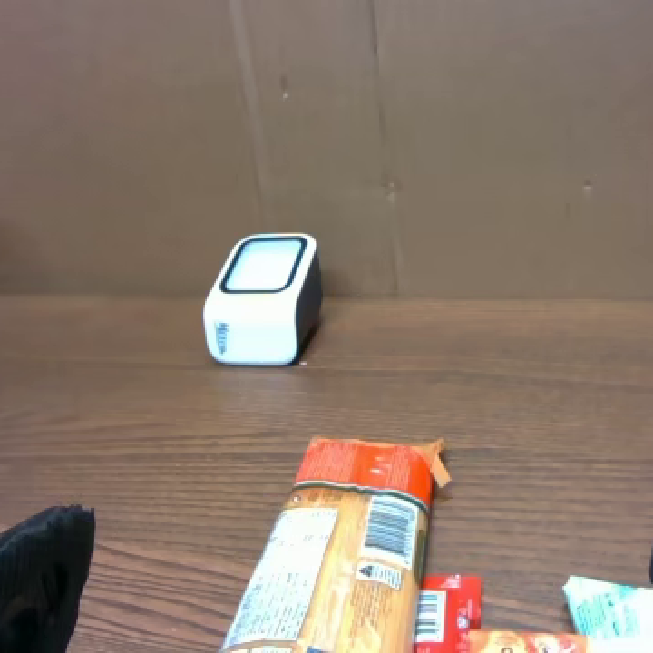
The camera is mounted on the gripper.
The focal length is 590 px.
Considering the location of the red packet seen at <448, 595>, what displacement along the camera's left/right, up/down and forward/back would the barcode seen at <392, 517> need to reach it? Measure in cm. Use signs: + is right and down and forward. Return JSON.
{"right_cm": 2.7, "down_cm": 3.1, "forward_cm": -2.4}
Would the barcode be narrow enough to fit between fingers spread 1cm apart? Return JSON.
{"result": false}
